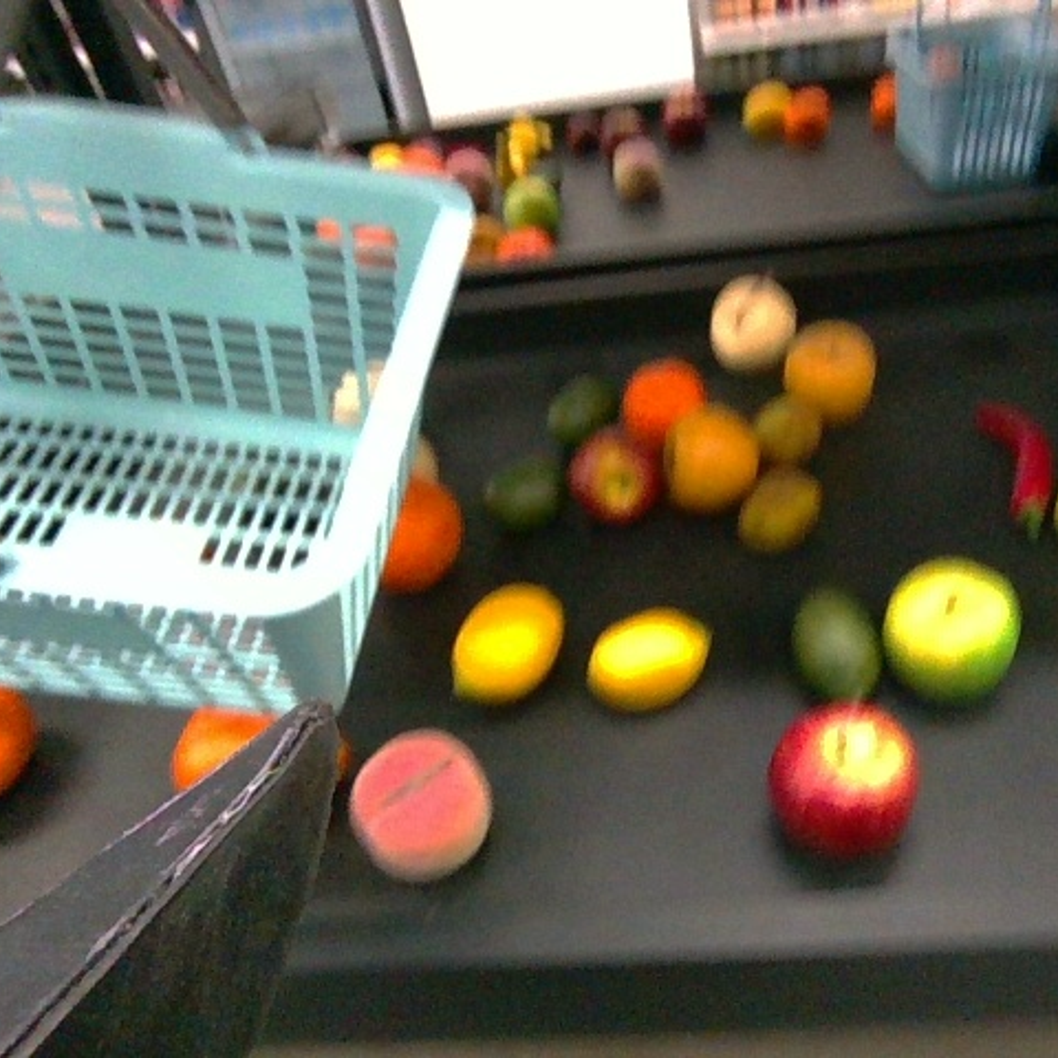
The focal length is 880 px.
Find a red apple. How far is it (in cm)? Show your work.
Location: (843, 772)
Edges: (843, 702), (843, 858)
Size in pixels = 858 - 702 = 156 px
Actual size: about 8.5 cm
Distance from the camera = focal length * actual size / size in pixels = 880 * 8.5 / 156 = 47.9 cm
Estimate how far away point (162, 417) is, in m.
0.586
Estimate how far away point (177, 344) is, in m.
0.552
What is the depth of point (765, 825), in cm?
52.3
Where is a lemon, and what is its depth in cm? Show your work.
Location: (510, 633)
Edges: (487, 703), (526, 584)
Size in pixels = sqrt((526 - 487)^2 + (703 - 584)^2) = 125 px
Actual size: about 9.1 cm
Distance from the camera = focal length * actual size / size in pixels = 880 * 9.1 / 125 = 64.1 cm
